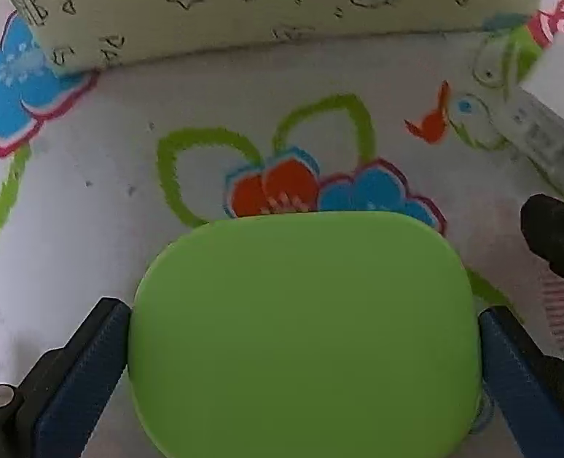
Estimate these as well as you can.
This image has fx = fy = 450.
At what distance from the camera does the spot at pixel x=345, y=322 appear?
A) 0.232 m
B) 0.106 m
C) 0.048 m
B)
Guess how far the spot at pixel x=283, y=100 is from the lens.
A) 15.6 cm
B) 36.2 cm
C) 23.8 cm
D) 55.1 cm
A)
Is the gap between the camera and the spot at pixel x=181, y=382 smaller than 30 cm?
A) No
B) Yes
B)
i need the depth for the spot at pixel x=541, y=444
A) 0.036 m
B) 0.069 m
B)
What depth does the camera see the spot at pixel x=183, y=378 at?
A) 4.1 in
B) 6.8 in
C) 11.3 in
A)
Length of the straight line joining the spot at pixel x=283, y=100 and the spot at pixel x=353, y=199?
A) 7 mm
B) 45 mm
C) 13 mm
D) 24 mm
B)
